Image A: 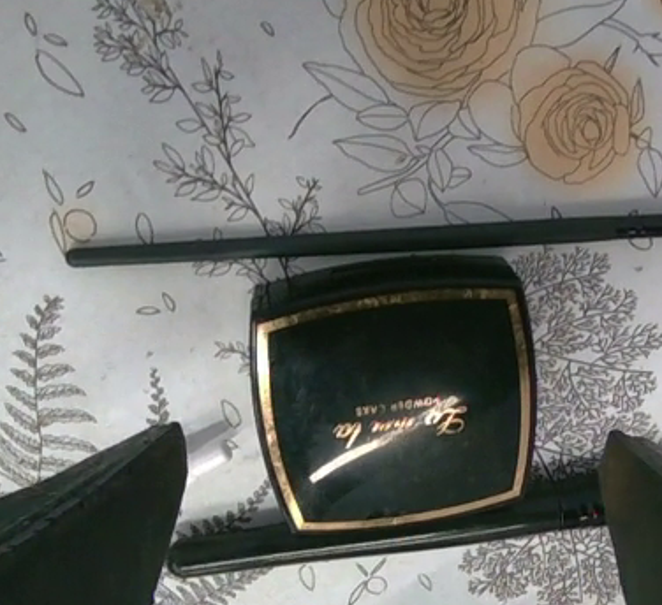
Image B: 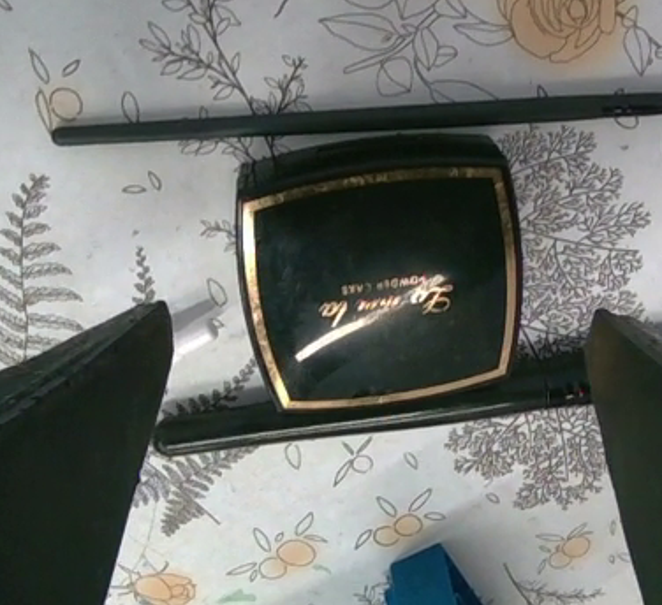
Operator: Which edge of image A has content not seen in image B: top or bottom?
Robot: top
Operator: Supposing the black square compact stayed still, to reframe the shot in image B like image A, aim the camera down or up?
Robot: up
